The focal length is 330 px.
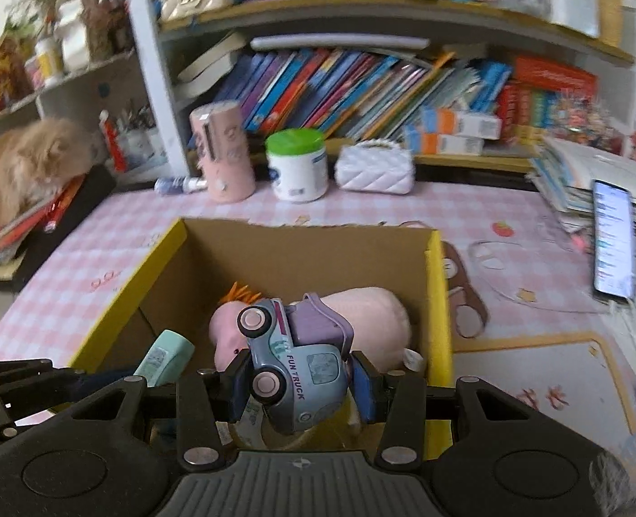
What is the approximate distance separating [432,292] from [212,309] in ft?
0.808

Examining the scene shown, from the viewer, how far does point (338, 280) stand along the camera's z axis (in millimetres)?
315

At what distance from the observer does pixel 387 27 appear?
531 millimetres

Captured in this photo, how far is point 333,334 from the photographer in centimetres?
12.8

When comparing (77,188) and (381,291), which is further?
(77,188)

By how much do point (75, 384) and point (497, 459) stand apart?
0.665 feet

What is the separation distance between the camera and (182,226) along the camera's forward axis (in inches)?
12.25

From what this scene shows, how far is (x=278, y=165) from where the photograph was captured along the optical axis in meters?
0.508

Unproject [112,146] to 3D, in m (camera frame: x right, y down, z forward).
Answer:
(-0.425, -0.243, 0.585)

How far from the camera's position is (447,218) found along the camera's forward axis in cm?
48.7

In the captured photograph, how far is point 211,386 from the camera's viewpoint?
0.093 metres

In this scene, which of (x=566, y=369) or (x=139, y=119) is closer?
(x=566, y=369)

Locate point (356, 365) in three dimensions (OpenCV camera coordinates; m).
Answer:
(0.014, 0.038, 0.117)

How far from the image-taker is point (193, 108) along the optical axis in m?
0.612

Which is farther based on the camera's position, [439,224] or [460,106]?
[460,106]

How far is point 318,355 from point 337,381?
12 mm

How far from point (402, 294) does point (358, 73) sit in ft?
1.479

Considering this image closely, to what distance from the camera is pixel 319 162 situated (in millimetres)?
513

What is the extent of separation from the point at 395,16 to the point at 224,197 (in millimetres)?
473

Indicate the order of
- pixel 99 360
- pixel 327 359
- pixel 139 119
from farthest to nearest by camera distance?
1. pixel 139 119
2. pixel 99 360
3. pixel 327 359

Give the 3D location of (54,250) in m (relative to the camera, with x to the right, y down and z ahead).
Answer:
(-0.514, -0.024, 0.516)

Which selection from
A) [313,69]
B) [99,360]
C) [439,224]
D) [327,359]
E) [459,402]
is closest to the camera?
[459,402]

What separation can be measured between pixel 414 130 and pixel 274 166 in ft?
0.889
